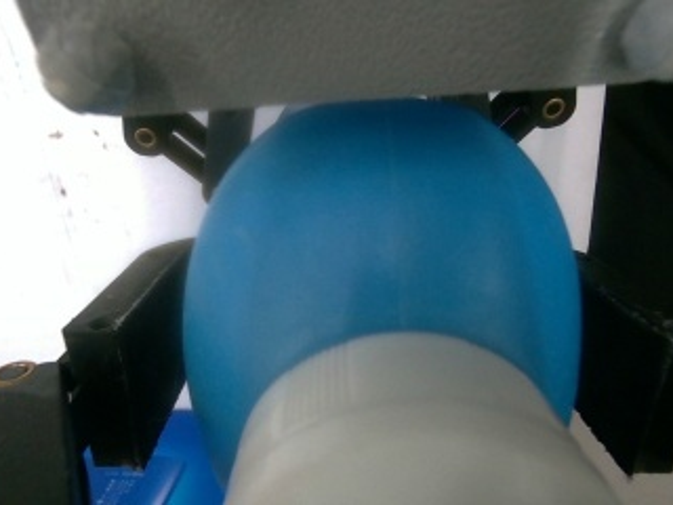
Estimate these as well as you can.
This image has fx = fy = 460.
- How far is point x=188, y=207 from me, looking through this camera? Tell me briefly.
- Close to 25.5 centimeters.
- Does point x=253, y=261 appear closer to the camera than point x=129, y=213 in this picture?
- Yes
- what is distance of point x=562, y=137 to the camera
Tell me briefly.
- 23.8 centimeters from the camera.
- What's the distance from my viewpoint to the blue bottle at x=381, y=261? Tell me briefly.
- 6.3 centimeters, roughly.
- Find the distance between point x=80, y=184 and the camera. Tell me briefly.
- Estimated at 25.3 centimeters.
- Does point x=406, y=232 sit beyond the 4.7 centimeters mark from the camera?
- Yes
